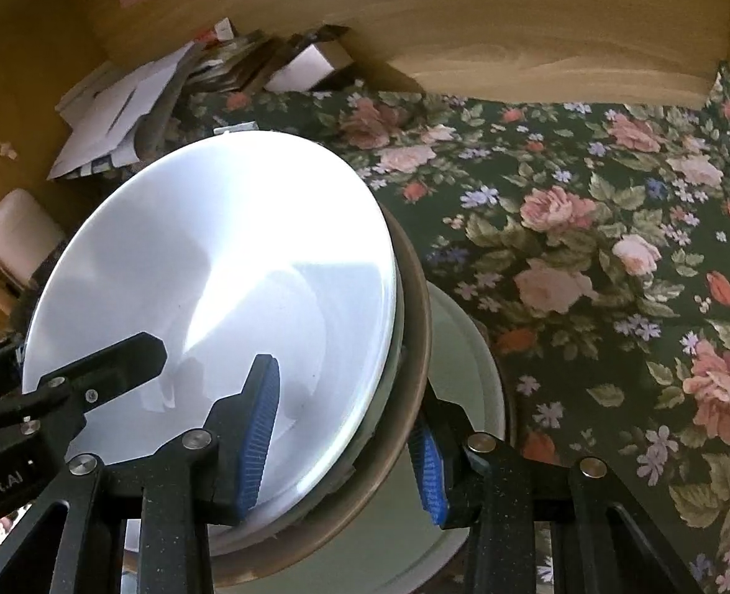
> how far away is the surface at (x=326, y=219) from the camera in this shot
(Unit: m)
0.127 m
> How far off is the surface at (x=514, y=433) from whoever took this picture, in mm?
163 mm
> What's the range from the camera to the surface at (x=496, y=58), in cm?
31.8 cm
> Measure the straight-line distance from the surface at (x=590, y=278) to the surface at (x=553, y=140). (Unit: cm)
16.6 cm
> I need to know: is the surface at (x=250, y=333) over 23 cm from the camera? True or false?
false
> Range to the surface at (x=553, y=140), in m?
0.302 m
